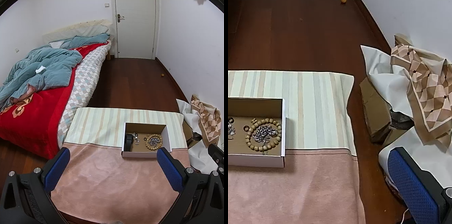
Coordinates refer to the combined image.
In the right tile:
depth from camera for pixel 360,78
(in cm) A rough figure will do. 119 cm
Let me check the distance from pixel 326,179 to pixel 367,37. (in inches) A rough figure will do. 49 in
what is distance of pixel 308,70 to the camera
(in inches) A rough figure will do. 45 in
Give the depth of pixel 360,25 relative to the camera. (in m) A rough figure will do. 1.48 m
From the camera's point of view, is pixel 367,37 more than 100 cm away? Yes
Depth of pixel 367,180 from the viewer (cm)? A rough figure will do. 86 cm
